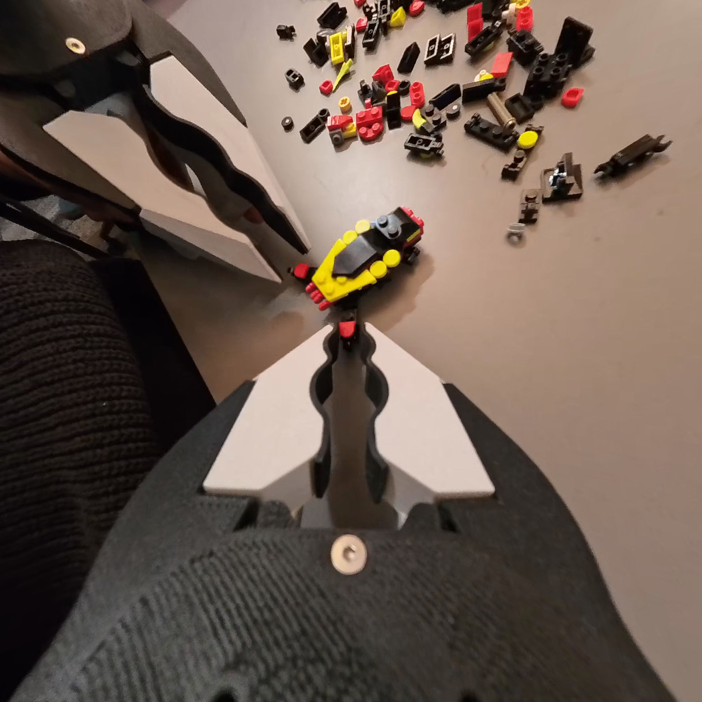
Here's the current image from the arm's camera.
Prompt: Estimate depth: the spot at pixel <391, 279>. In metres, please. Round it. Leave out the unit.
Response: 0.16

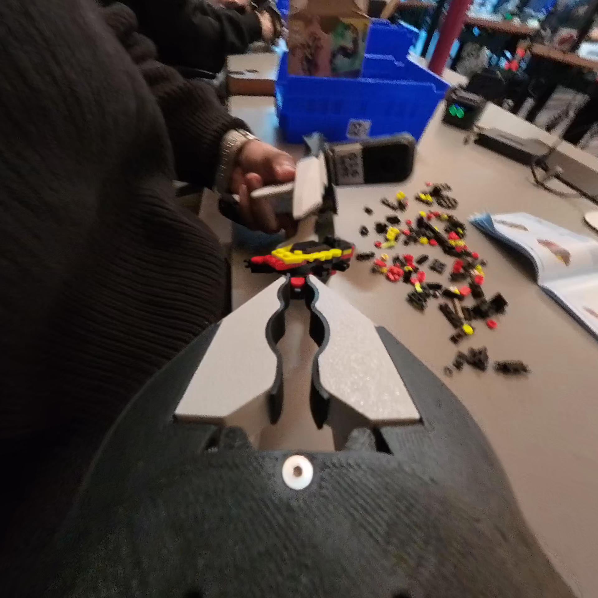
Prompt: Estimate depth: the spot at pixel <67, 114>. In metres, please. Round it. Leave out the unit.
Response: 0.12

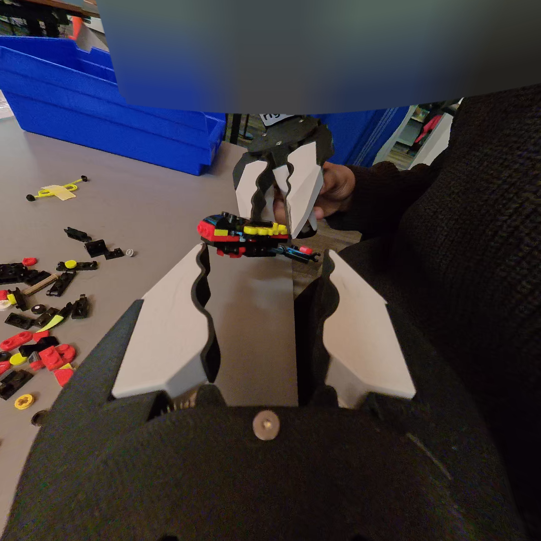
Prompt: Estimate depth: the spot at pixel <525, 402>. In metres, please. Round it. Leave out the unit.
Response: 0.12

